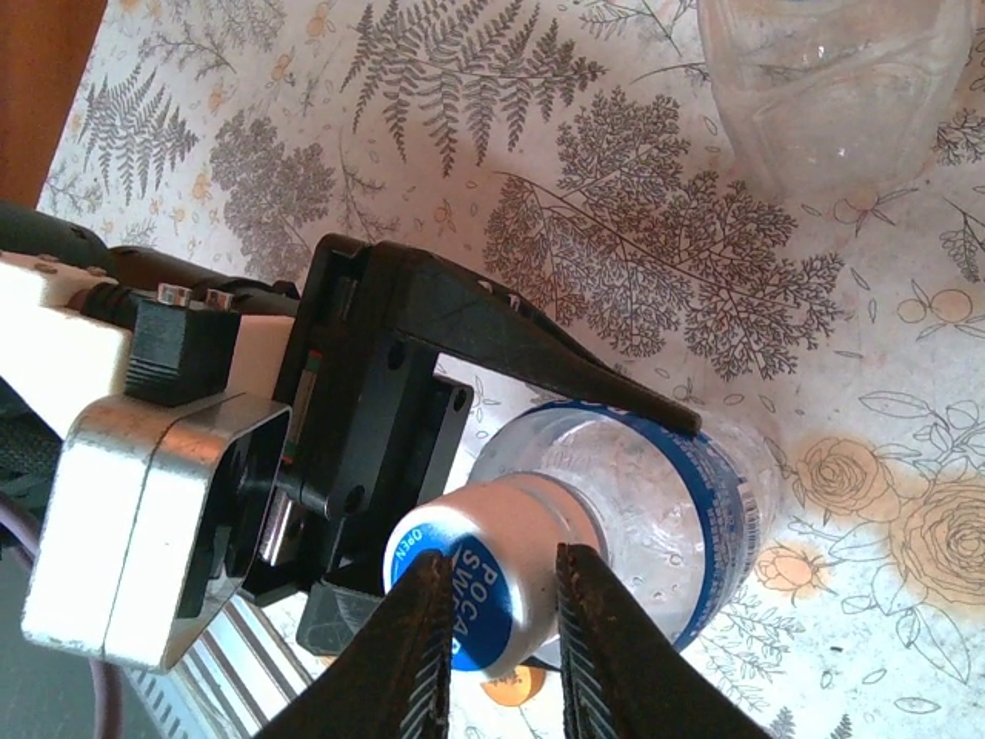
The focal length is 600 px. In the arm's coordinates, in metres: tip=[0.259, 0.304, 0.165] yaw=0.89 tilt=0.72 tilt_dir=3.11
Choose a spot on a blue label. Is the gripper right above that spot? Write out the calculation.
Blue label: pixel (480, 591)
Spot straight below the gripper: (507, 575)
Error right in the image ≈ -0.002 m
Error up in the image ≈ -0.002 m
Image right, in the arm's axes = (cos(yaw), sin(yaw)) = (cos(0.89), sin(0.89)) = (0.629, 0.777)
Image up, in the arm's axes = (-sin(yaw), cos(yaw)) = (-0.777, 0.629)
Move = error right × image right + error up × image up = -0.002 × (0.629, 0.777) + (-0.002) × (-0.777, 0.629) = (0.000, -0.003) m
Target = tip + move = (0.259, 0.304) + (0.000, -0.003) = (0.259, 0.301) m
Distance to move = √(0.000² + (-0.003)²) = 0.003 m
Lined up (within 0.02 m)? 0.003 < 0.02, so yes
